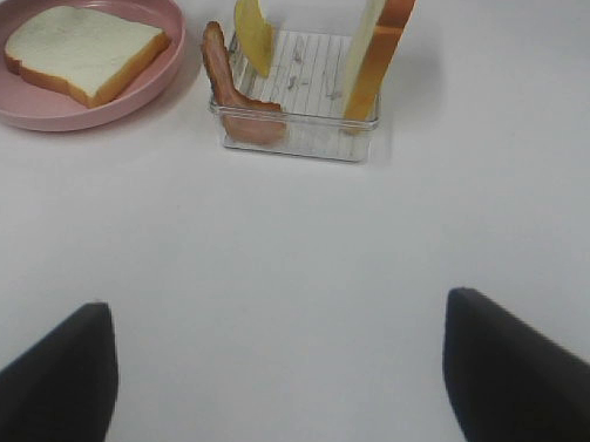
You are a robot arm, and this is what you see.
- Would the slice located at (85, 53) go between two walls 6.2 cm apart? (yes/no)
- No.
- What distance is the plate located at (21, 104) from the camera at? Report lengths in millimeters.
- 516 mm.
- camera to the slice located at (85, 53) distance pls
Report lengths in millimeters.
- 529 mm.
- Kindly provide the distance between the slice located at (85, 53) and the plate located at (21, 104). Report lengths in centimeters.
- 7.1 cm.
